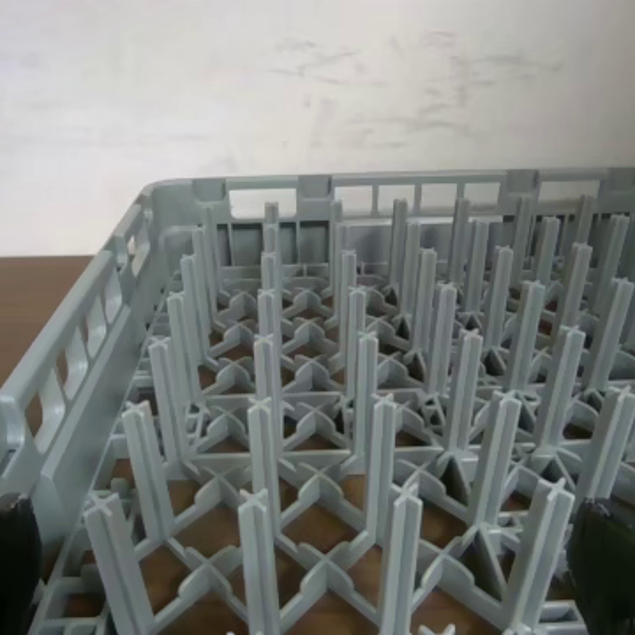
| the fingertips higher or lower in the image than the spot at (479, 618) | Higher |
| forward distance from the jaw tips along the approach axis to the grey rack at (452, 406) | 20 centimeters |
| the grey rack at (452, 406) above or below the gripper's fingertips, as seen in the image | Above |
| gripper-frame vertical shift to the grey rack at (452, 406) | Down 11 centimeters |
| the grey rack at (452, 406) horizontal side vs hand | Right |
